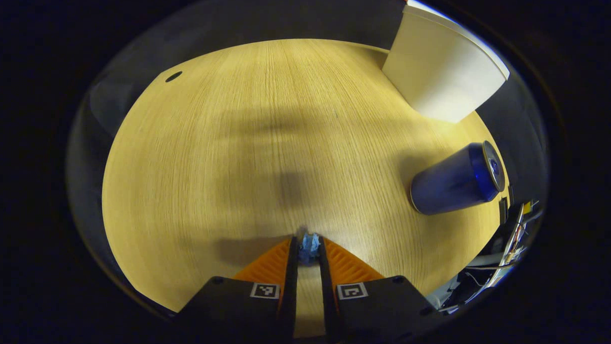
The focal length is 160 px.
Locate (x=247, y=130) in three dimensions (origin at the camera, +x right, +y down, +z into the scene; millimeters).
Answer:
(-72, -59, 186)

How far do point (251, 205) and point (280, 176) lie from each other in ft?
0.154

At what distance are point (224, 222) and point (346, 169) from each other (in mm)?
150

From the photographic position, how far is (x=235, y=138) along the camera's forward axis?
0.182m

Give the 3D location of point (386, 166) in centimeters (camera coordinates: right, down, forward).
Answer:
(10.0, -0.8, 18.1)

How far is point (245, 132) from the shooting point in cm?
18.5

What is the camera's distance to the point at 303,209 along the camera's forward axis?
0.521ft

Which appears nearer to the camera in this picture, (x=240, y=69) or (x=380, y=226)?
(x=380, y=226)

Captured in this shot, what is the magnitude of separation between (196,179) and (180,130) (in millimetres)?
105

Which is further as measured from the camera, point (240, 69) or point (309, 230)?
point (240, 69)

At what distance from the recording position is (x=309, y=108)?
20.3 cm

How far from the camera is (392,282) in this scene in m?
0.059

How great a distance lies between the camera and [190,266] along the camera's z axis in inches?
4.92

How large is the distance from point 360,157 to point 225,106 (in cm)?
20.7

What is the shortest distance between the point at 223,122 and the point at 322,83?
16.8cm

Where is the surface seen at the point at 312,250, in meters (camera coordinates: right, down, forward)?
(0.006, 0.077, 0.123)

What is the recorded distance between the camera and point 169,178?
0.160 meters

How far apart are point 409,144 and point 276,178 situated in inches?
7.53

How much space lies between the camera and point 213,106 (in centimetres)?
20.0

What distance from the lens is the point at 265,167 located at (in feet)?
0.562

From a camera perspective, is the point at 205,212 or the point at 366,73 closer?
the point at 205,212
